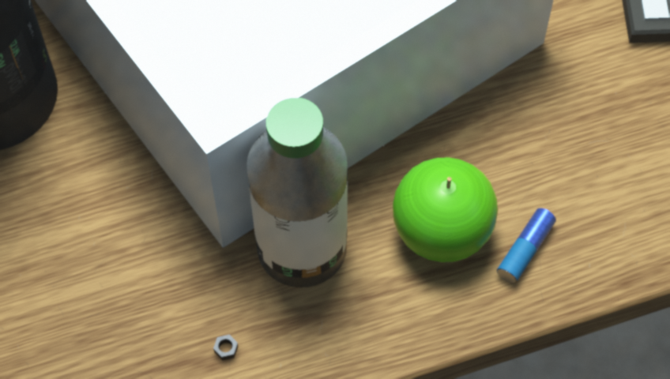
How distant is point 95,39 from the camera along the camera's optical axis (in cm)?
85.7

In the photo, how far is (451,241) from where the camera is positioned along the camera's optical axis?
828mm

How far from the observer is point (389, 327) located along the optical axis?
0.850 m

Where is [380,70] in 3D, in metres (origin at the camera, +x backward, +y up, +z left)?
(-0.824, 0.070, -0.027)

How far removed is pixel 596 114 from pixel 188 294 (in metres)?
0.291

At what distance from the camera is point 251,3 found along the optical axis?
958 mm

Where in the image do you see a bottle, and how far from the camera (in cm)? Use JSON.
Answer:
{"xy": [299, 196], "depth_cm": 76.3}

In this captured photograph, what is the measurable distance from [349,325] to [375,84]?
14.7 cm

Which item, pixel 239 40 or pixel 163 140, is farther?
pixel 239 40

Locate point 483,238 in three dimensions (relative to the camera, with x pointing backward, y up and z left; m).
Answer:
(-0.838, -0.029, -0.088)

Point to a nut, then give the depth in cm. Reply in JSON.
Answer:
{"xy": [225, 340], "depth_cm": 84.2}

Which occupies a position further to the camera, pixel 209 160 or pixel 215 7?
pixel 215 7

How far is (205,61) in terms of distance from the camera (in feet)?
3.072

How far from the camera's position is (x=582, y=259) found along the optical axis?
870 mm

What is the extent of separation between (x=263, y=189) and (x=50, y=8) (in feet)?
0.818

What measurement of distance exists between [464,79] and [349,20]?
0.314ft

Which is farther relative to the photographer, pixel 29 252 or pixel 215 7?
pixel 215 7

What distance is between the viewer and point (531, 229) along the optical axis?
0.865 metres

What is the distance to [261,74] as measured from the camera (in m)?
0.932
